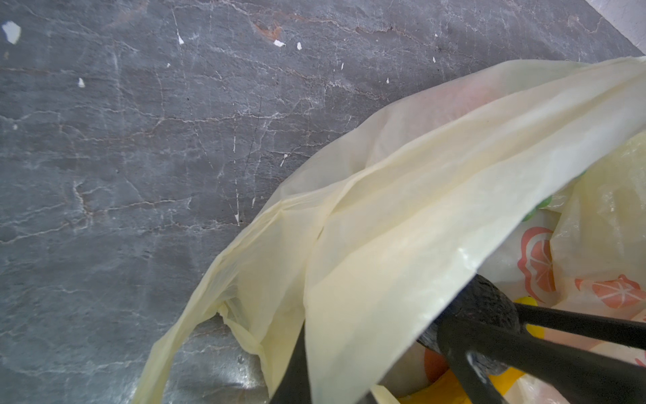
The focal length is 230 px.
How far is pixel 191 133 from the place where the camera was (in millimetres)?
130

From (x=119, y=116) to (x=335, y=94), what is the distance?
0.13 meters

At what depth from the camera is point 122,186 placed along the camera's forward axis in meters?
0.12

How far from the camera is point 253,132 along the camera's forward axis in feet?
0.46

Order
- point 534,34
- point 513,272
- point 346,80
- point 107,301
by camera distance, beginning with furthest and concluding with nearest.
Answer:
1. point 534,34
2. point 513,272
3. point 346,80
4. point 107,301

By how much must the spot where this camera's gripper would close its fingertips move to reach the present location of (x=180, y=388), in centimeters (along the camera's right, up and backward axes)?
(-7.0, -4.1, -1.9)

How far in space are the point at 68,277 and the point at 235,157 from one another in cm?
9.2

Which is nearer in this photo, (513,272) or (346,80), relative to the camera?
(346,80)

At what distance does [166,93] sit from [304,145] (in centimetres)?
8.4

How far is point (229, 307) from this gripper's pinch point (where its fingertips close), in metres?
0.06

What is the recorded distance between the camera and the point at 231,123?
138mm

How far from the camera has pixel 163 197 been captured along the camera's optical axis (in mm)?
122

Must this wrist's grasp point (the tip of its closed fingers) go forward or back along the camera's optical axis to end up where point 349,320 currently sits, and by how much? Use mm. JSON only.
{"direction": "back", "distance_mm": 22}

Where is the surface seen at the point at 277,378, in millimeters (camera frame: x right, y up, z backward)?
(-25, -93, -121)

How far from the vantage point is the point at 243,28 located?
0.486 ft

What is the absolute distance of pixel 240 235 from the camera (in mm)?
130

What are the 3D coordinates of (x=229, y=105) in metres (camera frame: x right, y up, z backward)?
(-0.057, 0.050, -0.139)

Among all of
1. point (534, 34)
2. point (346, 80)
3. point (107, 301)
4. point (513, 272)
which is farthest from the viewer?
point (534, 34)

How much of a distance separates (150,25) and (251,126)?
0.08 m

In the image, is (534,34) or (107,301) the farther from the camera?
(534,34)

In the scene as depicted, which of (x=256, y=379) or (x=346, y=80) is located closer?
(x=256, y=379)

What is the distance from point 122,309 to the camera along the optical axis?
0.362 feet

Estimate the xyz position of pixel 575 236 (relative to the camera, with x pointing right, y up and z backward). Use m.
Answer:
(0.230, -0.038, -0.206)

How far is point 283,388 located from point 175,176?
0.11 metres

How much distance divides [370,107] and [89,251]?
0.18 meters

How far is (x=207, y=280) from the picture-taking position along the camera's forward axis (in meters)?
0.12

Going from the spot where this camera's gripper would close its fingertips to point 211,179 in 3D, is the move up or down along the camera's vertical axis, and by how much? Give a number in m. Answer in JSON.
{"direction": "up", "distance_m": 0.058}
